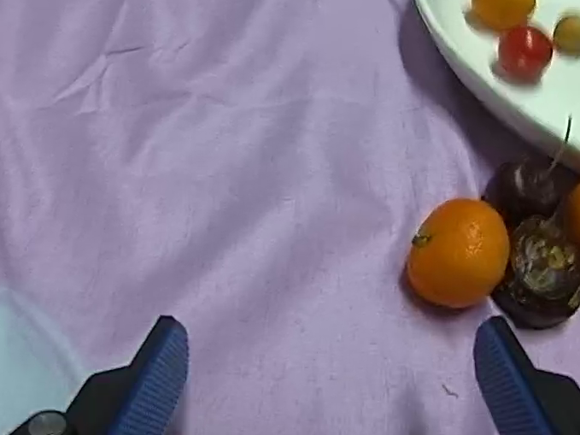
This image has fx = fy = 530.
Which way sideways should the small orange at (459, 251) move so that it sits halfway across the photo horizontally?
Left
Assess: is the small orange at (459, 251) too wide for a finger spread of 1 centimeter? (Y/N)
Y
